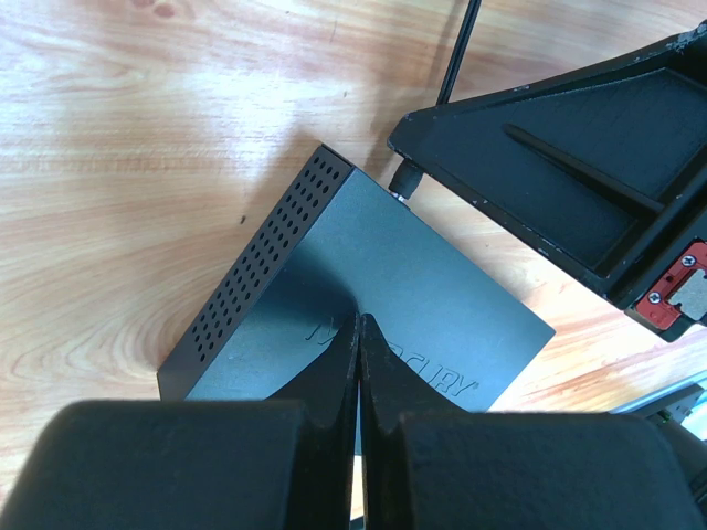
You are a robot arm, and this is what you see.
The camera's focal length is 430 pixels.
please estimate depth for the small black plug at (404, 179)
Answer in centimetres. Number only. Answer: 14.1
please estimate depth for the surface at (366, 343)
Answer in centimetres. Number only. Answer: 11.5
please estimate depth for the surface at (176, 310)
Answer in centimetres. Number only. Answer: 14.4
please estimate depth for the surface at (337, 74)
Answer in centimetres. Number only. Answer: 12.9
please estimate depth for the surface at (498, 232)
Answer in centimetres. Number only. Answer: 20.1
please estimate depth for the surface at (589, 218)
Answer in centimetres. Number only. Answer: 10.8
